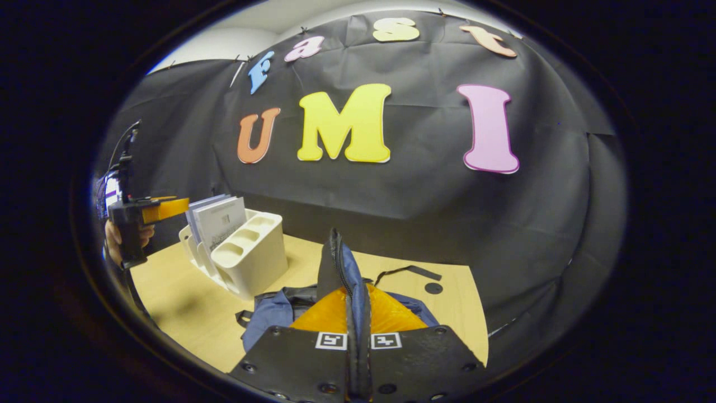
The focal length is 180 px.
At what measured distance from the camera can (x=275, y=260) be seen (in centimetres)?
45.7

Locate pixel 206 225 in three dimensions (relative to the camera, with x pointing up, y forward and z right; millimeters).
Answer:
(-22, 344, -370)

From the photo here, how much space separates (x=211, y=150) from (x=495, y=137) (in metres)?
1.509

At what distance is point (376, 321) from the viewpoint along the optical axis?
0.086 meters

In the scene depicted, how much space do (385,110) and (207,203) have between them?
23.99 inches

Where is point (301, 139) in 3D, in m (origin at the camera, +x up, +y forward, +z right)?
(0.338, 0.618, -0.203)

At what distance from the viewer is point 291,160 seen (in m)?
0.656

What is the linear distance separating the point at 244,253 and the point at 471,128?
2.157 feet

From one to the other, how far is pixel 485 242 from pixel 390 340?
564 mm

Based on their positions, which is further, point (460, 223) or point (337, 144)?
point (337, 144)

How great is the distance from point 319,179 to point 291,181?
5.45 inches

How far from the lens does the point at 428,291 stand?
45.0 cm

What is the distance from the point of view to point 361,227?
0.601 metres

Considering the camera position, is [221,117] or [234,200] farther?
[221,117]

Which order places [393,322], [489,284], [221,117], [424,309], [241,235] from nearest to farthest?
1. [393,322]
2. [424,309]
3. [241,235]
4. [489,284]
5. [221,117]

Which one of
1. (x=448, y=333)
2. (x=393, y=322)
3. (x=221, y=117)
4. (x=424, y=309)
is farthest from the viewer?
(x=221, y=117)

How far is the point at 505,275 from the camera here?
435 millimetres

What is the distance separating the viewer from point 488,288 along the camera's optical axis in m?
0.483

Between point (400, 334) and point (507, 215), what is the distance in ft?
1.780

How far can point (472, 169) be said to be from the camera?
15.65 inches

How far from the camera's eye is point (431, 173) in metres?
0.455

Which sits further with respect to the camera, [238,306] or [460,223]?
[460,223]

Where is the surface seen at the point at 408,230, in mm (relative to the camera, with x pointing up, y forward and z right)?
(-41, 545, 163)
